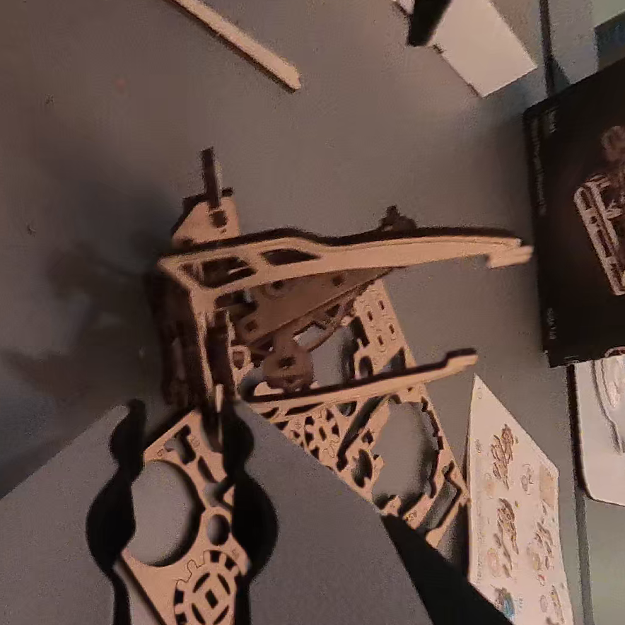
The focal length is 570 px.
The range from the camera to the spot at pixel x=278, y=299 is 15.7 cm.
In this photo, of the spot at pixel x=195, y=124 and the spot at pixel x=561, y=102, the one closer to the camera is the spot at pixel x=195, y=124.
Relative to the camera, the spot at pixel x=31, y=83 sits at a depth of 16.3 cm.
The distance between the lens and the spot at pixel x=515, y=179 is 48.4 cm.
The camera sees the spot at pixel x=468, y=244 at a depth of 14.4 cm.
